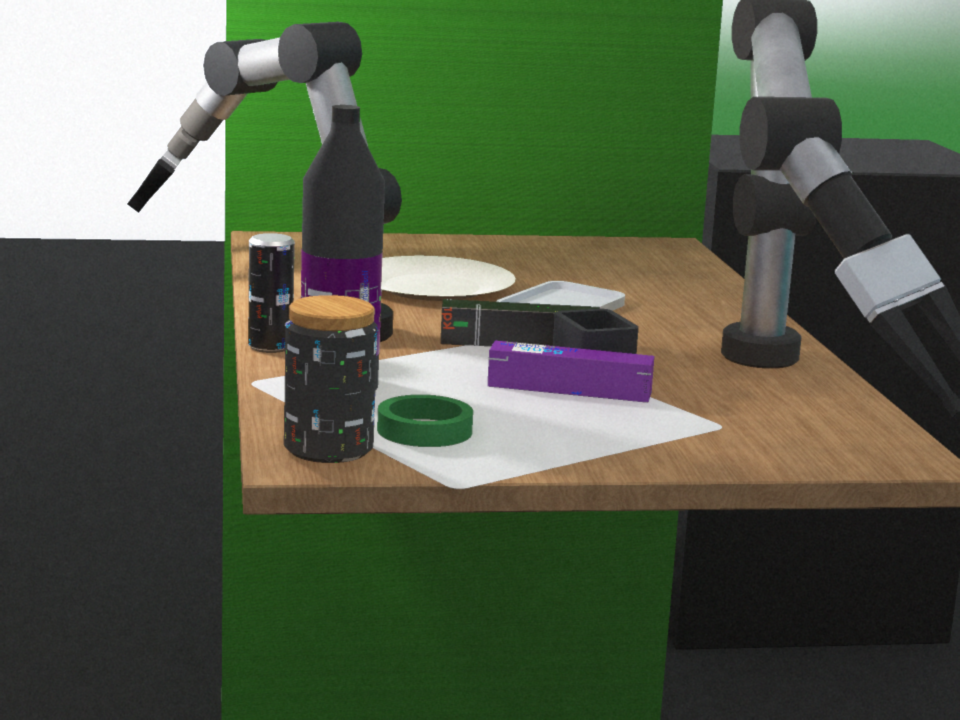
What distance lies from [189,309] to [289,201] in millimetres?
2883

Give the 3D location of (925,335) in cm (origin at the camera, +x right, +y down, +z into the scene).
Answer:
(82.0, -4.5, 316.1)

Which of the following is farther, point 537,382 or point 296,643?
point 296,643

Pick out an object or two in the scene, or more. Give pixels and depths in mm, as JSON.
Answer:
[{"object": "can", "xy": [270, 290], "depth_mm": 1998}]

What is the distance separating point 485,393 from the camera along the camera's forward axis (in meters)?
1.913

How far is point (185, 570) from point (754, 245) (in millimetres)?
1833

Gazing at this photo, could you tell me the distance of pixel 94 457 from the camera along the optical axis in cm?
412.6

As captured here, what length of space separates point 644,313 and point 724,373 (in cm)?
27.0

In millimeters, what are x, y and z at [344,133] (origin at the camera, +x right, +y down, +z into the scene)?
(-144, -240, 1820)

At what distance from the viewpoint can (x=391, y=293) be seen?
2317 millimetres

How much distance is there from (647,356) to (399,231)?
834 mm

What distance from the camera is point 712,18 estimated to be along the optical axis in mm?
2651

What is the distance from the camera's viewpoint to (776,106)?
1.680 metres

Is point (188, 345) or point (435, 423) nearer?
point (435, 423)

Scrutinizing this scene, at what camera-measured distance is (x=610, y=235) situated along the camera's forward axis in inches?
107.43

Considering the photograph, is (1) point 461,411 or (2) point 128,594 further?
(2) point 128,594

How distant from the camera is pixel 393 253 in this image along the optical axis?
2545 mm

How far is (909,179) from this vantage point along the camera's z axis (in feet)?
10.063
